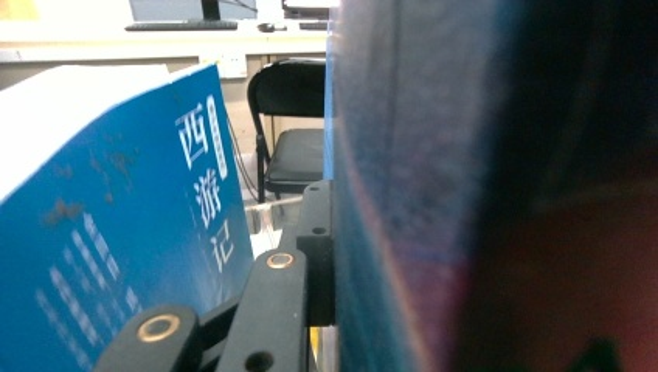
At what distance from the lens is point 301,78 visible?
0.852 meters

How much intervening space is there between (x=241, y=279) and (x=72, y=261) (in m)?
0.143

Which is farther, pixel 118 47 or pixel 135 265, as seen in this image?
pixel 118 47

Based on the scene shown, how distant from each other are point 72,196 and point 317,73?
81.5 cm

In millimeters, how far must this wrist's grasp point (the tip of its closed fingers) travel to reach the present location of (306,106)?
843

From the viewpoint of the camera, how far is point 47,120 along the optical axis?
0.093 metres

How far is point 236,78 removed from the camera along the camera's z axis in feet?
4.340

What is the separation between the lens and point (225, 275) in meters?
0.192

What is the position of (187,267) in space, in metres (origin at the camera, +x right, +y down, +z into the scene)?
(-0.061, 0.035, 0.145)

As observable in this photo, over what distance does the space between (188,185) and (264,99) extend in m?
0.790

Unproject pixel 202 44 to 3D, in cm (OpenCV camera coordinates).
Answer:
(-46.3, -52.0, 122.3)

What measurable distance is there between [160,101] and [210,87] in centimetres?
4.0

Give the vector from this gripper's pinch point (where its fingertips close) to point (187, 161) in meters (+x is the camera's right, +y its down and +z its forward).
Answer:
(-0.073, -0.018, 0.036)

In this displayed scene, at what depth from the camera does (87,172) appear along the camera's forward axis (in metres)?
0.088

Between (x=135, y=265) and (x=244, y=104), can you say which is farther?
(x=244, y=104)

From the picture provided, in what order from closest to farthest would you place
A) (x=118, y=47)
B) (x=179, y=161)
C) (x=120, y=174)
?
(x=120, y=174) < (x=179, y=161) < (x=118, y=47)

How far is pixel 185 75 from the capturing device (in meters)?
0.144

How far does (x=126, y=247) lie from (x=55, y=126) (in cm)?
3.9

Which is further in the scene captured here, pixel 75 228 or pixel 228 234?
pixel 228 234

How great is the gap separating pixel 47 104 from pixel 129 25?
1580 mm

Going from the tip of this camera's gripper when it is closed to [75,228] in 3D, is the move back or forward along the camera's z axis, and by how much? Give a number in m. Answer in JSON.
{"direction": "back", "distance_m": 0.033}

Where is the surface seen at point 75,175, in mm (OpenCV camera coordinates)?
(-63, -3, 82)

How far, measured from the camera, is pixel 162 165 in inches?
5.06

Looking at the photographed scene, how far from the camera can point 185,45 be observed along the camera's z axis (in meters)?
1.209

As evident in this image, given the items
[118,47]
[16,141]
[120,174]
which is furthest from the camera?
[118,47]

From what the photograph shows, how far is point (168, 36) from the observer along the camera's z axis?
47.86 inches

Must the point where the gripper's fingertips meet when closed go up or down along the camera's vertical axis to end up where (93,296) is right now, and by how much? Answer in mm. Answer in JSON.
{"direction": "down", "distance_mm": 20}
